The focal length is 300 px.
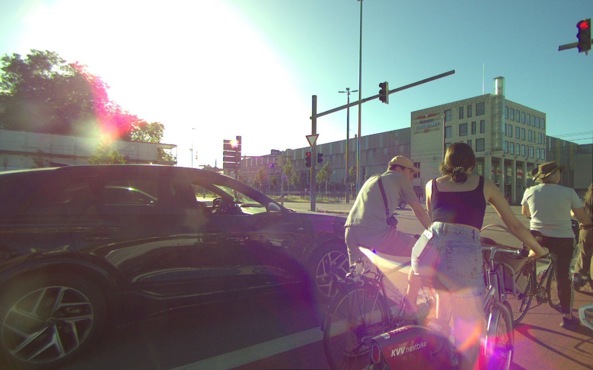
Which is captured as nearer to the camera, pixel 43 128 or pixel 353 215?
pixel 353 215

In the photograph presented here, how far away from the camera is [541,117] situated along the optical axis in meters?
74.0

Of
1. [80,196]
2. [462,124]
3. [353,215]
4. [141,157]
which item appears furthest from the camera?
[462,124]

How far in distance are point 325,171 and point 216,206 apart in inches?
1572

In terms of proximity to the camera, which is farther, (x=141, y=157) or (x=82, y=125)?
(x=82, y=125)

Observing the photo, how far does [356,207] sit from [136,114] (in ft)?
238

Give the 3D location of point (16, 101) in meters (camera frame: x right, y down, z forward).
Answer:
(-45.08, -13.11, 48.58)

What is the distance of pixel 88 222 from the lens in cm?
248

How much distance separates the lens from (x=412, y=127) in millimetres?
73243

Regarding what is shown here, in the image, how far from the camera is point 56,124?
45.1 metres

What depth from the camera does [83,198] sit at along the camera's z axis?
9.23ft

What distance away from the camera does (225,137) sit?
107ft

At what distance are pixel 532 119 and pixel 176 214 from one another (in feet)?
295

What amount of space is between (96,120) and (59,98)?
29.9 feet

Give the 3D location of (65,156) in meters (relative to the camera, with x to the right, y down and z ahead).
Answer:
(-30.76, -3.87, 40.01)

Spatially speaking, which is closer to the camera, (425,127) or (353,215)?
(353,215)

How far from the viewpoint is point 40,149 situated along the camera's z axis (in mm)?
36055

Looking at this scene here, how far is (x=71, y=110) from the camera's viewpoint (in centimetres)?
4711

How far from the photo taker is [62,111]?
154 feet

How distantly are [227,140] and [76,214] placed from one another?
1224 inches

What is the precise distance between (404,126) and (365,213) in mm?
79043

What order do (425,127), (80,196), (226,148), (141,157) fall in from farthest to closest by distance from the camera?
1. (425,127)
2. (141,157)
3. (226,148)
4. (80,196)

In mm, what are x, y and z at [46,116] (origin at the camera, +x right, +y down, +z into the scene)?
(-36253, -9795, 43726)
